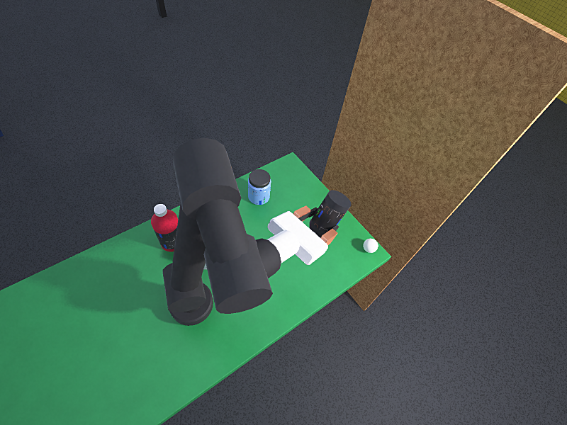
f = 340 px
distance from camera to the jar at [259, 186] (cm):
100.8
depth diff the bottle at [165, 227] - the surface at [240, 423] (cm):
-63.4
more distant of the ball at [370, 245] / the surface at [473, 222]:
surface at [473, 222]
